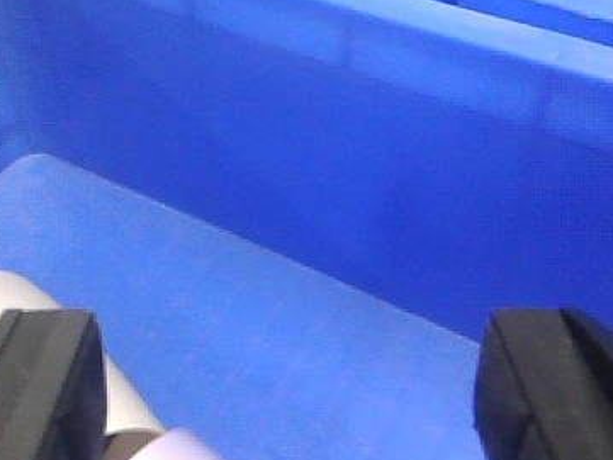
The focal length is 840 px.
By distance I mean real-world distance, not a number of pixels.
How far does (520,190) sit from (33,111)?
10.09 inches

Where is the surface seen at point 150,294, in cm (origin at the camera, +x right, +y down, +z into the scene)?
(-7.2, 3.0, 39.3)

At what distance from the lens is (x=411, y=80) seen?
0.929 ft

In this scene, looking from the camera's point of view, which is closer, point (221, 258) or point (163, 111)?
point (163, 111)

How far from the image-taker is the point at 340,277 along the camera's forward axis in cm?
38.9

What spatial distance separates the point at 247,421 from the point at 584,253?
150mm

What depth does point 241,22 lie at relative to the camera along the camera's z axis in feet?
1.000

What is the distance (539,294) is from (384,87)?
102 millimetres

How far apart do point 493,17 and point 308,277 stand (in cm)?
16.8

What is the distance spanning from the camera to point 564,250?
0.303 m

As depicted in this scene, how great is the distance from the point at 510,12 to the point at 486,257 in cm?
9.4

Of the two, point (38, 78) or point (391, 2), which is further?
point (38, 78)

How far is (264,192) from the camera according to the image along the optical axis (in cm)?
37.3

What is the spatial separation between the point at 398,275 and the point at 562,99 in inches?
5.07

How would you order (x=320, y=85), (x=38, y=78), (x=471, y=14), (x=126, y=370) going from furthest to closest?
(x=38, y=78) → (x=126, y=370) → (x=320, y=85) → (x=471, y=14)

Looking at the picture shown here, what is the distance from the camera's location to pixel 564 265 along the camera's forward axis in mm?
309

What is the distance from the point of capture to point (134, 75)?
36.0 centimetres

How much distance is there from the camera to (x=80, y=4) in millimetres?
345

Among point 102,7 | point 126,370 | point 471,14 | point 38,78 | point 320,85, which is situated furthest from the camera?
point 38,78

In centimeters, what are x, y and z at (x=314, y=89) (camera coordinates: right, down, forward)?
(0.3, -5.2, 30.9)

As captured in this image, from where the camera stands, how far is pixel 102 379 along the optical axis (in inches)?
4.69

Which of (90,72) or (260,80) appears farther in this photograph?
(90,72)

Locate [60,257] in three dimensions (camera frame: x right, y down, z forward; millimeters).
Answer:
(-119, 13, 408)
